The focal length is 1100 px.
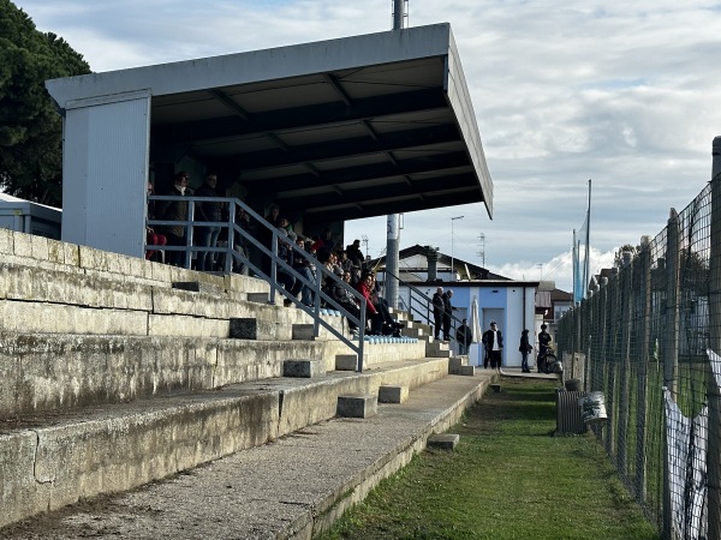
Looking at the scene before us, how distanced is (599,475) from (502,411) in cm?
842

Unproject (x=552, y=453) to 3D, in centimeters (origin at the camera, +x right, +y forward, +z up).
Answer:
(204, 1167, -195)

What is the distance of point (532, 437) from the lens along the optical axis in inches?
529

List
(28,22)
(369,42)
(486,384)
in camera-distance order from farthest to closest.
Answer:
(28,22) > (486,384) > (369,42)

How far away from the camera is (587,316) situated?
53.2 feet

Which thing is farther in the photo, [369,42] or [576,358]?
[576,358]

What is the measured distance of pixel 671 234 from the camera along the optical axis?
22.1 feet

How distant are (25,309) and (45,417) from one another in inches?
42.3

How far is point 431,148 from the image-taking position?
19.2 metres

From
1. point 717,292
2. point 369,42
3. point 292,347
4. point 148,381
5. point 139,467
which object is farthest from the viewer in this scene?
point 369,42

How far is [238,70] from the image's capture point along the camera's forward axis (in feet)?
43.9

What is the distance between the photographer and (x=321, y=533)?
18.7 ft

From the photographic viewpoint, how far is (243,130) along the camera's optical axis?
1588cm

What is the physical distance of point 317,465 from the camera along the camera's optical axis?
23.4ft

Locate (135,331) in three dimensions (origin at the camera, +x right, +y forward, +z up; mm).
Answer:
(-1636, 7977, -449)

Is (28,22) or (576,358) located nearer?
(576,358)

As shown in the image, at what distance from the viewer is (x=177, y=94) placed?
527 inches

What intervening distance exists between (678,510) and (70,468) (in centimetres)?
331

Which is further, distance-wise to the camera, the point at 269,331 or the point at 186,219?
the point at 186,219

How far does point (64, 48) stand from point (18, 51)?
5182 mm

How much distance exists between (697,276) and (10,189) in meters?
33.5

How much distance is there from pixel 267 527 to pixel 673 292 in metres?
3.16

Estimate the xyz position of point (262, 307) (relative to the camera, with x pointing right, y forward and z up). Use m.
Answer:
(-1.08, 12.16, -0.42)
